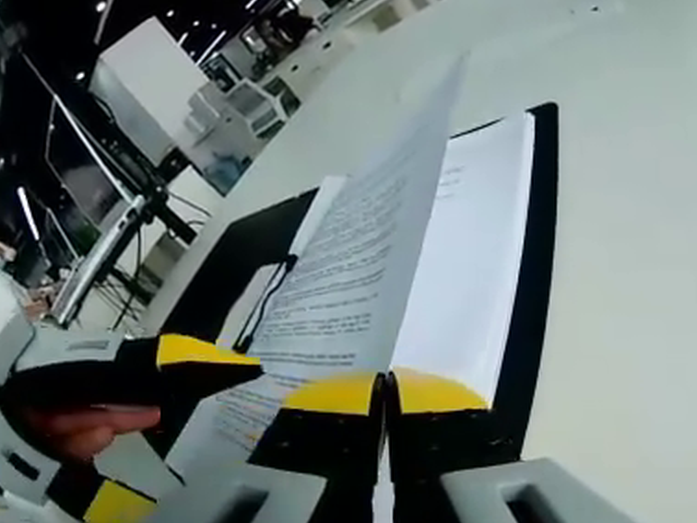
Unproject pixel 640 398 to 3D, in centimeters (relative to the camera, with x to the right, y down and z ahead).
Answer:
(9.6, 5.1, 9.8)

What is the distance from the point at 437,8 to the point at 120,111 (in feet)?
14.924

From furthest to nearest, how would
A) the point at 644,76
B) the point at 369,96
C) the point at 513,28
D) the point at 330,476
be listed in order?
the point at 369,96 > the point at 513,28 > the point at 644,76 > the point at 330,476

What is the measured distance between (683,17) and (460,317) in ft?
0.979

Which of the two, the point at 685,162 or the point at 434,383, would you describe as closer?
the point at 434,383

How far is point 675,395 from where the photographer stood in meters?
0.089

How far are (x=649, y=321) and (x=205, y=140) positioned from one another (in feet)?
14.661

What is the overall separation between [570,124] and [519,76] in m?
0.112

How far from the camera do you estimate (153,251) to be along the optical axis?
2.044 meters

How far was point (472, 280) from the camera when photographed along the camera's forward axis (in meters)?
0.180

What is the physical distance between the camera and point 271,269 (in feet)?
1.196

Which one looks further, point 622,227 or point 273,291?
point 273,291

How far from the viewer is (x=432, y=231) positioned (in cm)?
22.6

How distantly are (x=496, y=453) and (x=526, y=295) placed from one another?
0.107 m

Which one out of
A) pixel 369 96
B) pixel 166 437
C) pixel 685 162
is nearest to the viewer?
pixel 685 162

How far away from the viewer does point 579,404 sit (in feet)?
0.376

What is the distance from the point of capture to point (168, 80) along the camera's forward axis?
12.947 ft

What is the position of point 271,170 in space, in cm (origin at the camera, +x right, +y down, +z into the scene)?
(-13.1, -15.2, 64.0)

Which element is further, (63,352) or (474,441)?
(63,352)

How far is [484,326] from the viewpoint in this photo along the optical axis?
0.519 ft

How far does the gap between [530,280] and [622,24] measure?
0.266 m

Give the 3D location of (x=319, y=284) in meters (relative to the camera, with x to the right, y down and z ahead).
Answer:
(-0.019, 0.016, 0.261)

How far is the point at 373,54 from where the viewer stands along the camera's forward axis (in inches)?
31.33
